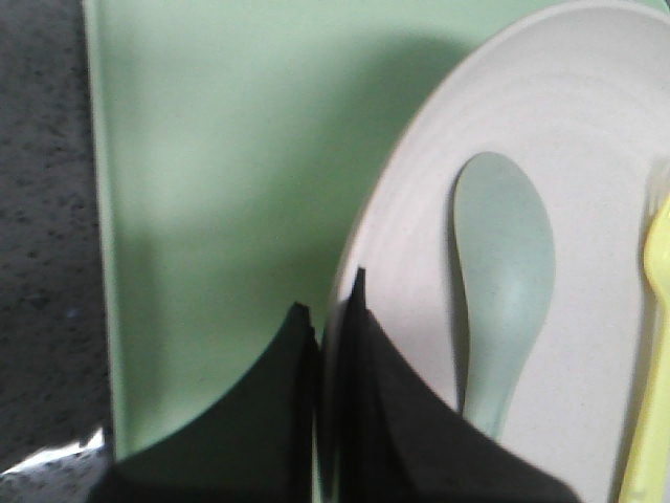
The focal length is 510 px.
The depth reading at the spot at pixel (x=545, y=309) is nineteen centimetres.
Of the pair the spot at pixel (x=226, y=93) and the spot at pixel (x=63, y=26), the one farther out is the spot at pixel (x=226, y=93).
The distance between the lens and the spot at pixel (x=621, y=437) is twenty-one centimetres.
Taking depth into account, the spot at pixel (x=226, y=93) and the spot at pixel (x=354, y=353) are twelve centimetres apart.
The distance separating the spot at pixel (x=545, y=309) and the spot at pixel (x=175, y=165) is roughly fourteen centimetres.
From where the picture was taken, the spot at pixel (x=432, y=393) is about eight centimetres away.
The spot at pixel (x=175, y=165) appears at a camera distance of eighteen centimetres.
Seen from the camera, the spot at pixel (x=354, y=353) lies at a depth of ten centimetres.
